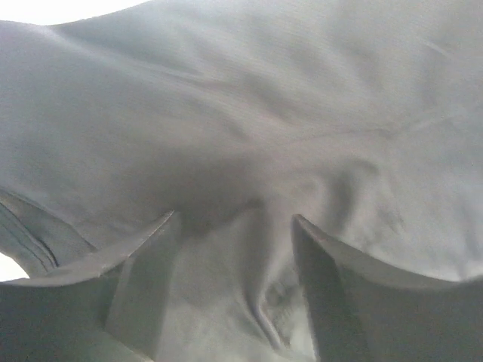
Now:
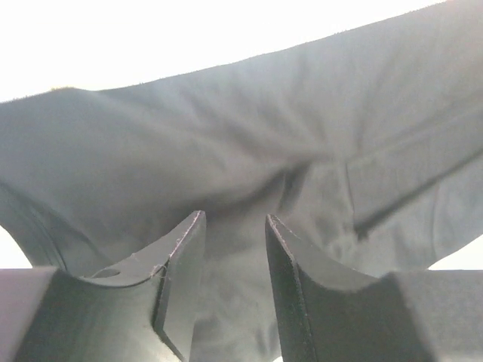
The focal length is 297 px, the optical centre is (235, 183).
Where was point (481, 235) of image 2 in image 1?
out of view
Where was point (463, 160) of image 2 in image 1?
out of view
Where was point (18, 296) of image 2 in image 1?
on the gripper
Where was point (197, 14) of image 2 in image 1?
out of view
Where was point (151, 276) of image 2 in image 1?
on the gripper
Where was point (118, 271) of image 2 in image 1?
on the gripper
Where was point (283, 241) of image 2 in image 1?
on the gripper
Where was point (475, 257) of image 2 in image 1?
out of view
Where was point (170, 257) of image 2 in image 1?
on the gripper
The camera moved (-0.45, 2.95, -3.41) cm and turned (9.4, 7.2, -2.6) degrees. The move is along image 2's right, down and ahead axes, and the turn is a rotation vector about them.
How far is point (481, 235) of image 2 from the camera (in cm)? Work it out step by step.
Match in image 1: out of view, so can't triangulate
Depth ≈ 33.8 cm
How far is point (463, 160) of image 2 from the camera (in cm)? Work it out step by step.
Match in image 1: out of view, so can't triangulate
Depth ≈ 29.1 cm
